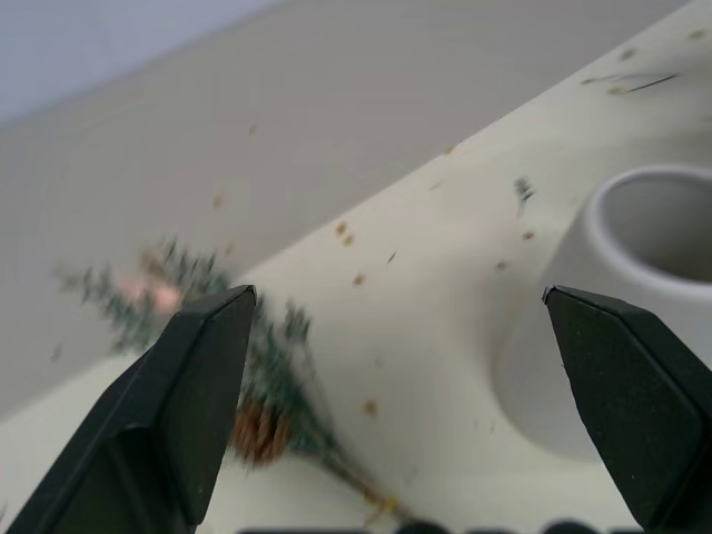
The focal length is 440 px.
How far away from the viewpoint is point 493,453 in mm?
231

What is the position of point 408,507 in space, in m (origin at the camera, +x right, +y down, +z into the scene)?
(0.026, 0.121, 0.219)

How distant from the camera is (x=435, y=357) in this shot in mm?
260

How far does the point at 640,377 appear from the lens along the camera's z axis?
7.1cm

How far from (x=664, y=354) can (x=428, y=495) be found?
0.184 metres

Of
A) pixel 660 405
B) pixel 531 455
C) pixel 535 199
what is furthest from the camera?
pixel 535 199

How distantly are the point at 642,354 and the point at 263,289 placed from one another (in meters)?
0.260

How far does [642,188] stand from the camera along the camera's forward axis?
15.8 centimetres

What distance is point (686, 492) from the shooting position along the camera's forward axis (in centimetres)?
6.4

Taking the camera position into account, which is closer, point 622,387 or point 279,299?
point 622,387

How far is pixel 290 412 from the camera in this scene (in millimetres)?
249

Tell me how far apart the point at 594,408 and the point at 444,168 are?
294mm

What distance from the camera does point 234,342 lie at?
0.291 ft

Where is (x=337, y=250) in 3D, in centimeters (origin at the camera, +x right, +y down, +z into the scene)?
(-1.4, -1.3, 31.8)

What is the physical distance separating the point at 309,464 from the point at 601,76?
42.6 cm

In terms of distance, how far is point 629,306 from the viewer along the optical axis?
83mm

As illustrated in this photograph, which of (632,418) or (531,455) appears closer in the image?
(632,418)

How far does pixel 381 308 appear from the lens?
11.16 inches

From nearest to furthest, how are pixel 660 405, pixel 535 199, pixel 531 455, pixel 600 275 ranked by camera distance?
pixel 660 405 < pixel 600 275 < pixel 531 455 < pixel 535 199

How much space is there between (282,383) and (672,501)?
0.217 m

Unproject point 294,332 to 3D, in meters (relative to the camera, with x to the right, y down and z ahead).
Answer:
(-0.040, 0.040, 0.281)

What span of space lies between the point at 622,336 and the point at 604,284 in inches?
3.22

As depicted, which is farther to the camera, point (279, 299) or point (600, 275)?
point (279, 299)
